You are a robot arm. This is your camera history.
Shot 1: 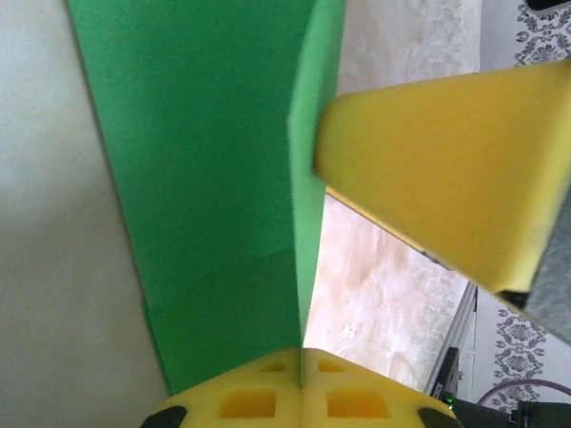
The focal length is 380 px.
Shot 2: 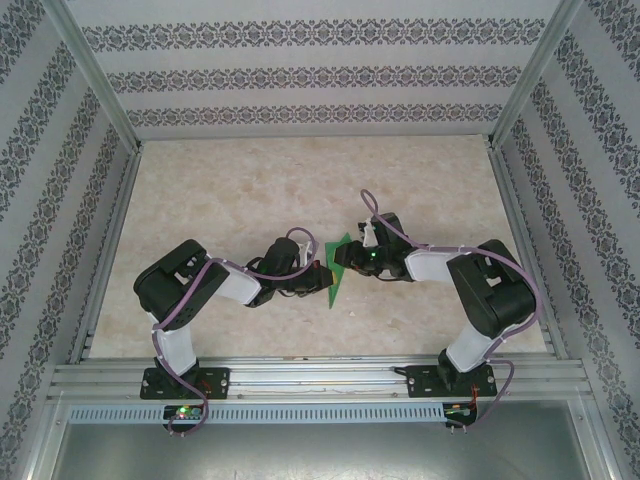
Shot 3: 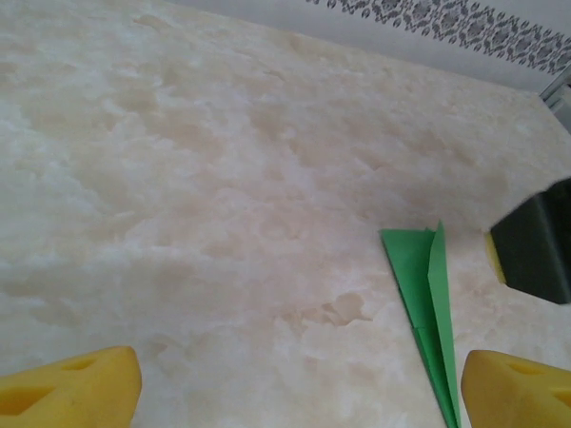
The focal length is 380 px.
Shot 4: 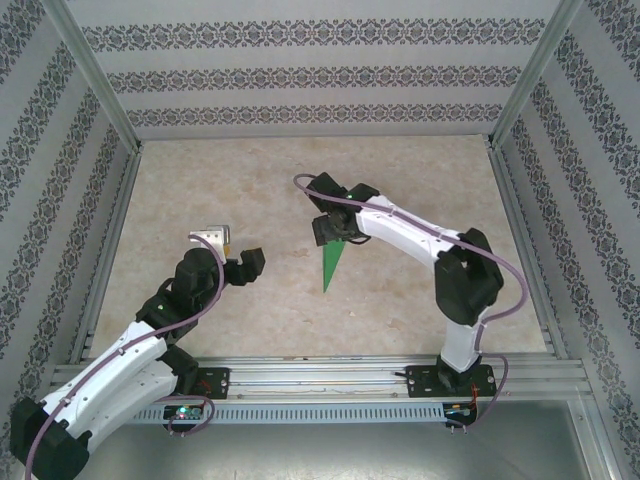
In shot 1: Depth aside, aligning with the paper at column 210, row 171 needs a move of 2.1 centimetres left and 4.6 centimetres up.
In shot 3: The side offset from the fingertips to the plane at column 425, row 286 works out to 11.7 centimetres right.
